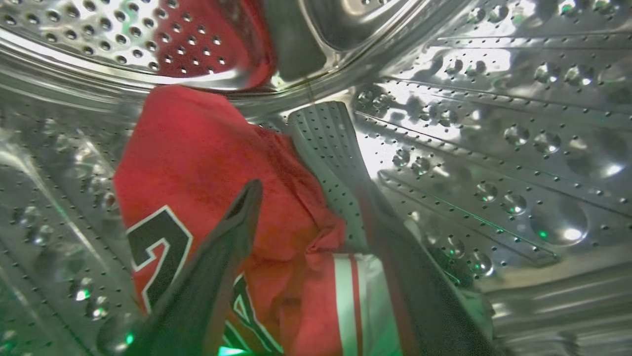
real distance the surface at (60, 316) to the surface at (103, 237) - 0.056 m
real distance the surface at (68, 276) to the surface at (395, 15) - 0.345 m
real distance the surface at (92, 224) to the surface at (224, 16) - 0.207 m
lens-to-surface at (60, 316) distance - 0.149 m
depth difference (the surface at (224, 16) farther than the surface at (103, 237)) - 0.034 m
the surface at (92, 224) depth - 0.184 m
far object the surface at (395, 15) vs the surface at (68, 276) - the surface at (395, 15)
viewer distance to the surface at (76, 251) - 0.171 m
